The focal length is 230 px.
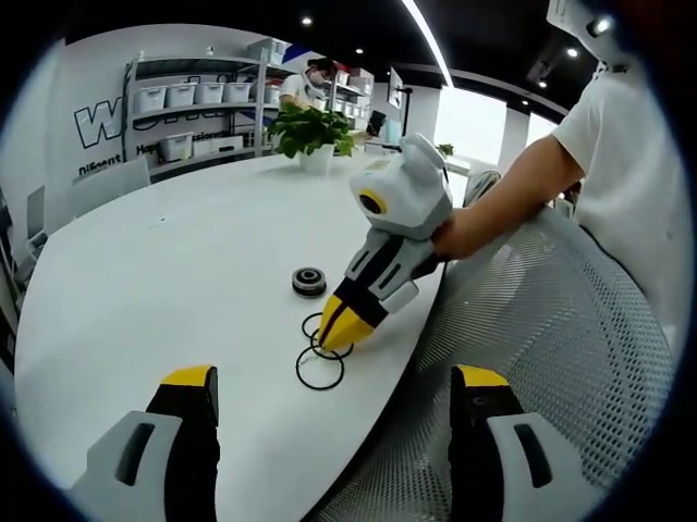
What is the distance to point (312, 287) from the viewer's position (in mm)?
270

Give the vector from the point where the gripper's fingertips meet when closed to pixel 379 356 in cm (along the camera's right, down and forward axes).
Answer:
(3.2, 3.3, 10.3)

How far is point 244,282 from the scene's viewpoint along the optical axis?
289mm

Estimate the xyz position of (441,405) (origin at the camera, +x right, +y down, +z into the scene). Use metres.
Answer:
(0.084, 0.120, 0.159)

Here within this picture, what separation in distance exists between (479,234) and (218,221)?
1.577ft

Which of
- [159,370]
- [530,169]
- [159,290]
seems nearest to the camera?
[159,370]

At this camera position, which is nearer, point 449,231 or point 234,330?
point 449,231

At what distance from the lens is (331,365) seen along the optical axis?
0.667 ft

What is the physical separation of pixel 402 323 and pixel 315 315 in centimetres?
10.2

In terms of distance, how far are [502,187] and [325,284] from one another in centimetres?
25.4

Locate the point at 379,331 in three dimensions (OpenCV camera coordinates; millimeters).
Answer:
(39, 73, 246)

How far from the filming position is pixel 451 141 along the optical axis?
4650 millimetres

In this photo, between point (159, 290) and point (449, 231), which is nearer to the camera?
point (449, 231)

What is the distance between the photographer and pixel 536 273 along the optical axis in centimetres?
17.1

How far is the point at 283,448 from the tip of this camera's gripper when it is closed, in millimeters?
97

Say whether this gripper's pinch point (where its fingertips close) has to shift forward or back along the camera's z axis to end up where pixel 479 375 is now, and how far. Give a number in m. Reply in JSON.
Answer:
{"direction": "back", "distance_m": 0.029}

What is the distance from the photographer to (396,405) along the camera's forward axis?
7.25 inches

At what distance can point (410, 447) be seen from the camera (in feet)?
0.44

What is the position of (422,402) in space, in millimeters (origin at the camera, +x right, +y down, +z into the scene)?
(71, 125, 174)

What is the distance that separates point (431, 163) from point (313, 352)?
0.20m

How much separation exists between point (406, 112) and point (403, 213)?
2276 millimetres

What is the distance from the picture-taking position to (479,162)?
452.7 cm

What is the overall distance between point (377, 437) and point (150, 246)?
1.586ft

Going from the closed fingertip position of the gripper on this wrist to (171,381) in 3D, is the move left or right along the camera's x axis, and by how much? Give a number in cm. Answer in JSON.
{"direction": "left", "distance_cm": 8.2}

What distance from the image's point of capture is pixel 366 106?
4.07 meters

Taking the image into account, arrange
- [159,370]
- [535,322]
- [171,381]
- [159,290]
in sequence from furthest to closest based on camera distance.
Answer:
1. [159,290]
2. [159,370]
3. [535,322]
4. [171,381]

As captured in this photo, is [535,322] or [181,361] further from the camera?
[181,361]
